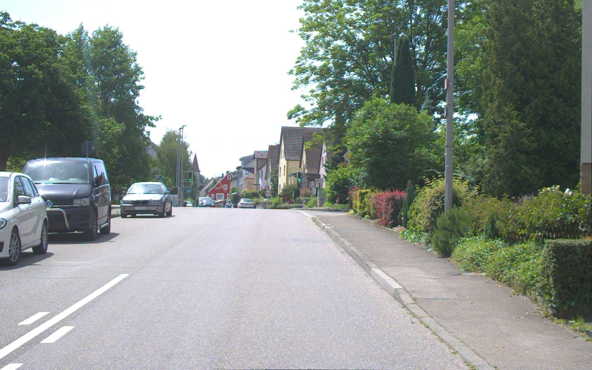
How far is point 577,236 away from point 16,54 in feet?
150

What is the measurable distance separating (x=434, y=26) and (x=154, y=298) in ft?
173

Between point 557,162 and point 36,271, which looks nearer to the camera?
point 36,271

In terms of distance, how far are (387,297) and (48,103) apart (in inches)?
1615

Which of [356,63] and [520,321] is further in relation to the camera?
[356,63]

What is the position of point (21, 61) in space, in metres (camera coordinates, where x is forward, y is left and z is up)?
(52.51, 13.54, 5.93)

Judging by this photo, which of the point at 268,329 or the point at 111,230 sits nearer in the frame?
the point at 268,329

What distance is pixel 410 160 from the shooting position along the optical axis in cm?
3819

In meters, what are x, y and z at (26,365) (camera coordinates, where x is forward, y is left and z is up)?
(8.05, 2.04, -1.40)

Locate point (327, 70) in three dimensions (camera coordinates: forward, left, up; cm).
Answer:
(6570, -208, 682)

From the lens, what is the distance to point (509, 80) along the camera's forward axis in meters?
45.2

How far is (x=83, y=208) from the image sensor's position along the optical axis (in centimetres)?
2376

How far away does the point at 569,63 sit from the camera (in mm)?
45467

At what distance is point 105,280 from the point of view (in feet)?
49.2

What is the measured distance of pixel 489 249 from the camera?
15.9m

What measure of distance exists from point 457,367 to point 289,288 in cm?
607

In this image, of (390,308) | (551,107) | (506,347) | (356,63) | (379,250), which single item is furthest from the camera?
(356,63)

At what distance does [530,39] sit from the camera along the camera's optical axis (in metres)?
44.0

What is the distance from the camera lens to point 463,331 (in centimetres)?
1022

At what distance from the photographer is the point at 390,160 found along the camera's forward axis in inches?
1501

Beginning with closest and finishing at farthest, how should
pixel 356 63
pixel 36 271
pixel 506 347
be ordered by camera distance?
pixel 506 347
pixel 36 271
pixel 356 63

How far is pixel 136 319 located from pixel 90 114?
43.7 metres

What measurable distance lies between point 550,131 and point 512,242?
2913cm
